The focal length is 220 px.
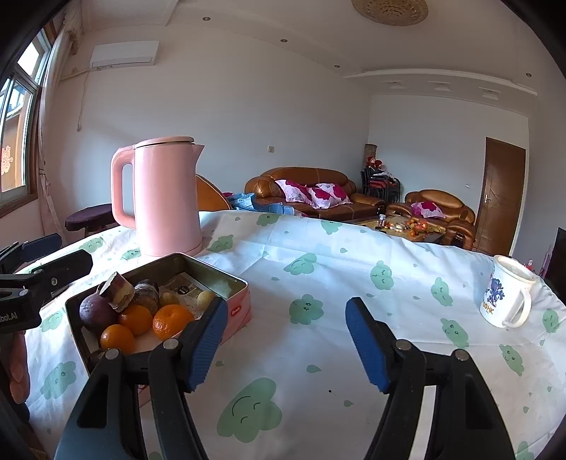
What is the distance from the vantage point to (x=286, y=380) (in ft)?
0.561

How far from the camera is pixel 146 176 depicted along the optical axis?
0.309m

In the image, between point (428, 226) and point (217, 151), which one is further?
point (217, 151)

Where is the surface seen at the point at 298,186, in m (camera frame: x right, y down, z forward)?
(0.162, -0.702, 2.611)

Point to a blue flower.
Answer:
(494, 292)

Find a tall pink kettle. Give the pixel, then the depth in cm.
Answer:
(161, 196), 32.7 cm

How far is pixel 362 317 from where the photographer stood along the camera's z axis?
91 mm

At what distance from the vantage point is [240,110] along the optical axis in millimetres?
2355

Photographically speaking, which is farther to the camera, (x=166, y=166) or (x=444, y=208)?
(x=444, y=208)

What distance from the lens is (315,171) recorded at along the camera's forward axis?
3176mm

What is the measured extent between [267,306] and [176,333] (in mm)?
127

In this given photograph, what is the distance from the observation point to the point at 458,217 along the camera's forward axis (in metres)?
2.623

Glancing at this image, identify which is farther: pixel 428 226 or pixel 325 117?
pixel 325 117

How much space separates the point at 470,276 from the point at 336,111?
3974mm

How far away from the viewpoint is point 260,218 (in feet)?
1.534

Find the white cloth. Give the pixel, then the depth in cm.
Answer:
[354, 269], 37.6 cm

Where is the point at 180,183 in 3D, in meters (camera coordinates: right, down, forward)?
(-0.186, -0.106, 0.342)

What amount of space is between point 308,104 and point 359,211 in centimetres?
190.1

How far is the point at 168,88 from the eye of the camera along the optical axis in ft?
5.591

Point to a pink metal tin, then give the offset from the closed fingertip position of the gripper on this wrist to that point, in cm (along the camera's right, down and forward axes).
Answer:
(239, 310), offset (-5.1, 3.6, 9.6)

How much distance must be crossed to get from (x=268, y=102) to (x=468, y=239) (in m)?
3.399
